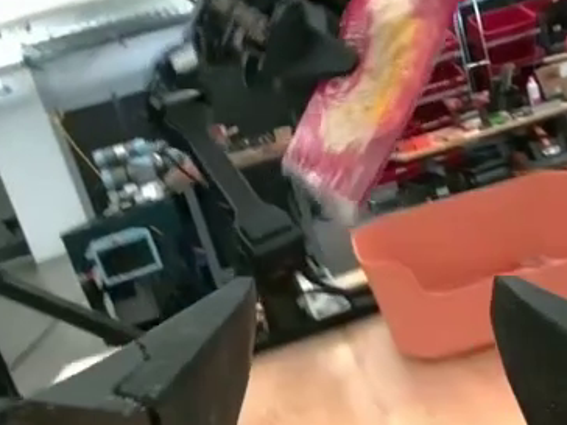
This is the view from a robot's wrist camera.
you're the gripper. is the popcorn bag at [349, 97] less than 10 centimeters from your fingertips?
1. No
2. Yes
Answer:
1.
